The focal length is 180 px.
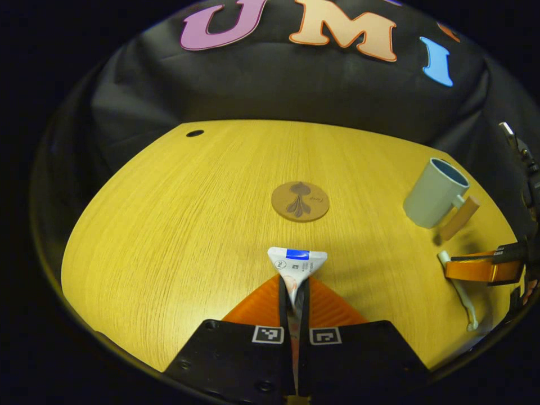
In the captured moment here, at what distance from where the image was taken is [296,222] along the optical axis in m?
0.210

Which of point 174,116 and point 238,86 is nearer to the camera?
point 238,86

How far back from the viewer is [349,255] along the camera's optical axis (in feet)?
0.564

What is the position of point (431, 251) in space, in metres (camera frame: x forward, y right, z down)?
(0.158, 0.209, 0.075)

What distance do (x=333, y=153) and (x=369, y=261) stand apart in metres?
0.266

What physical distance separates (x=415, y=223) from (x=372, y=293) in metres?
0.146

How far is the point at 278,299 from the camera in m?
0.101

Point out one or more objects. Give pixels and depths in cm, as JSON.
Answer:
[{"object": "cup", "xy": [432, 193], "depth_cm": 16.1}, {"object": "wooden desktop", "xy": [174, 225], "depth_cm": 20.8}, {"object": "round cork coaster", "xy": [300, 201], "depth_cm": 23.2}, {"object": "white toothpaste tube", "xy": [296, 264], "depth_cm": 12.9}, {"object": "black cloth wall", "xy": [298, 90], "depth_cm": 41.7}]

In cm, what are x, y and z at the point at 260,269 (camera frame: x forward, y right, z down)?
(16.6, -1.1, 7.4)

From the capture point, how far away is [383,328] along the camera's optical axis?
2.07 inches

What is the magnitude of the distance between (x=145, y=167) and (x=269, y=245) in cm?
33.8

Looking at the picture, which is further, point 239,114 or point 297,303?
point 239,114

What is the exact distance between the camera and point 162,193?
25.4 cm

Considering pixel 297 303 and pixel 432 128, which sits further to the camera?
pixel 432 128

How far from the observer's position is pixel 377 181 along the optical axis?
27.5 cm

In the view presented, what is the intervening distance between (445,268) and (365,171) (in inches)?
9.30

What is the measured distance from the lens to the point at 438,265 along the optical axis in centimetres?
14.0

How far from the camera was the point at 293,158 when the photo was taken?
32.4 centimetres
